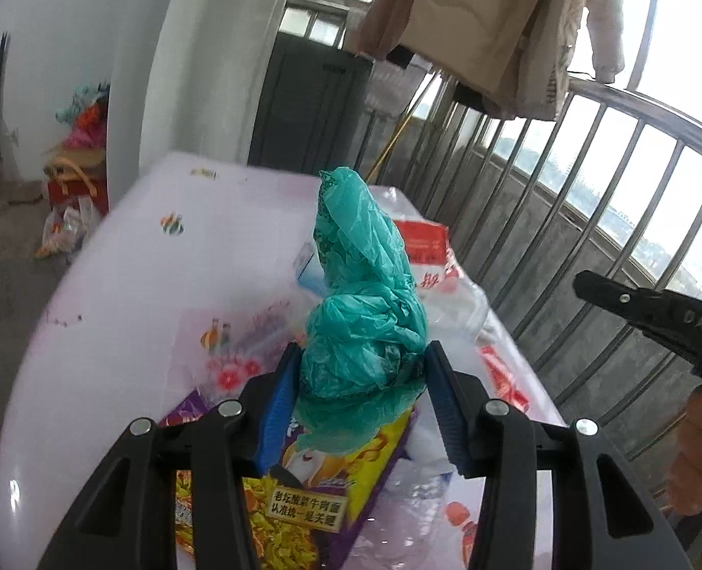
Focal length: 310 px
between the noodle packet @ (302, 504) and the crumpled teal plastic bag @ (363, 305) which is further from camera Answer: noodle packet
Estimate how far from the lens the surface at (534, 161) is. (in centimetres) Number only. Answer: 96.4
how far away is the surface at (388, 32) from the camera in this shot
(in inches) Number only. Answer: 27.2
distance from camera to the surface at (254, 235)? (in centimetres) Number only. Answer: 42.7
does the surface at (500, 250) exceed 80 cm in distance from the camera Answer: yes
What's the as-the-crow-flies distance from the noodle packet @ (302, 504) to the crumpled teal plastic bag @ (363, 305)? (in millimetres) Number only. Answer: 140
